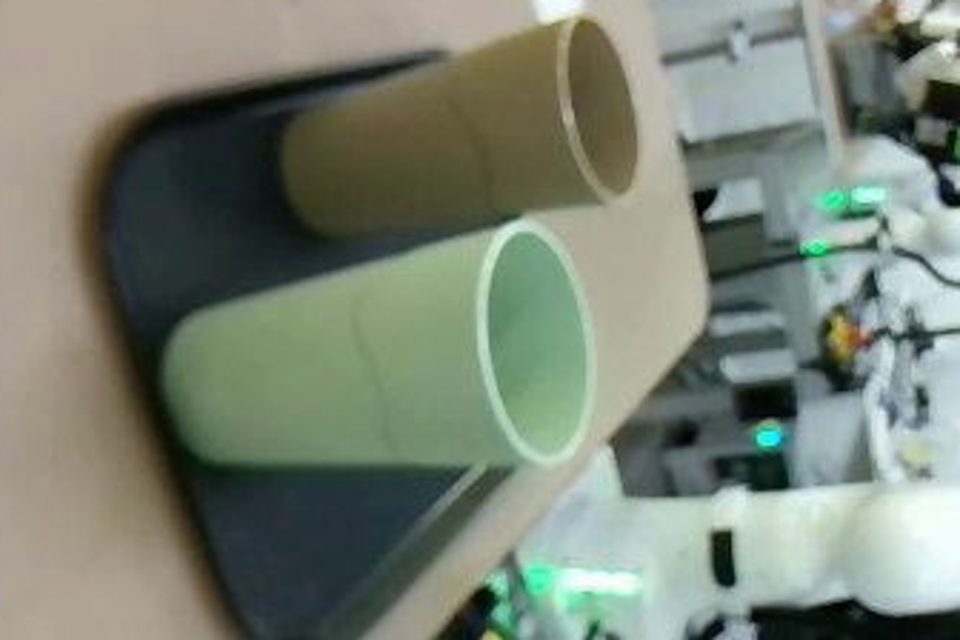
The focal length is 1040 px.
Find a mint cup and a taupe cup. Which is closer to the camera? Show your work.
Mint cup: pixel (441, 355), depth: about 33.0 cm
Taupe cup: pixel (512, 127), depth: about 41.5 cm
Depths: 33.0 < 41.5
Closer: mint cup
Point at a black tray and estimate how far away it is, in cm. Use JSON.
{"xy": [315, 552], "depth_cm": 48.2}
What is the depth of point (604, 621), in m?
1.000
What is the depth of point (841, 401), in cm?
266.4
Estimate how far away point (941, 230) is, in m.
2.085
